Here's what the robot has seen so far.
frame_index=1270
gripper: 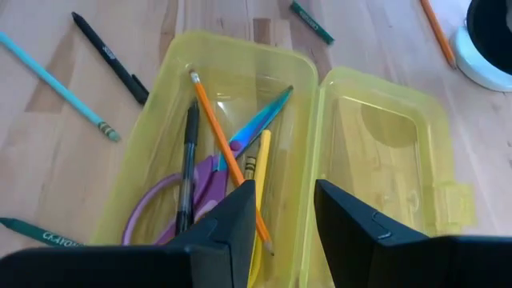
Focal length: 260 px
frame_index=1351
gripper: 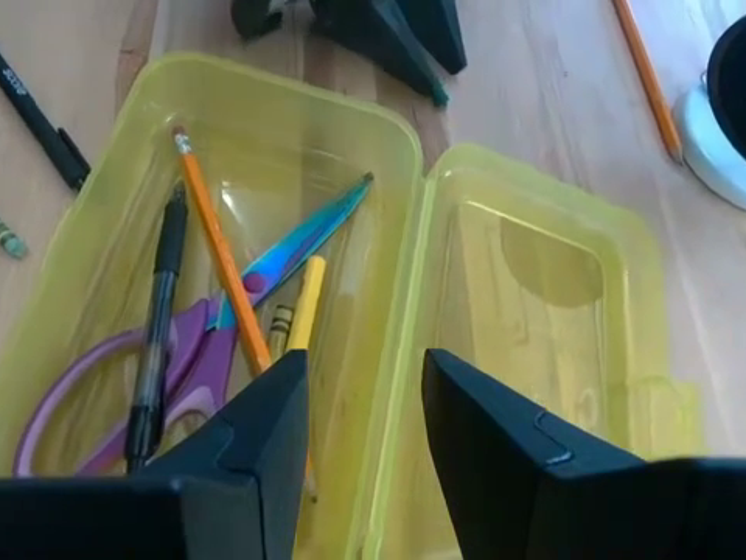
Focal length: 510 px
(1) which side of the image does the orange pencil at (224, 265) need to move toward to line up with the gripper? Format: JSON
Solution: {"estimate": "right"}
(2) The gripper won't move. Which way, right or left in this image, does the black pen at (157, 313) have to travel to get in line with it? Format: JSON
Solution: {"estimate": "right"}
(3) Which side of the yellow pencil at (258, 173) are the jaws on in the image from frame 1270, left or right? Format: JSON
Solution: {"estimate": "right"}
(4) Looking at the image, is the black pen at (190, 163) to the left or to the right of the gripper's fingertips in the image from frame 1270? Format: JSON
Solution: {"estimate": "left"}
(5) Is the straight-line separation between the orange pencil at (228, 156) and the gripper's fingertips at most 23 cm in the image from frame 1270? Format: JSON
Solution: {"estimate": true}
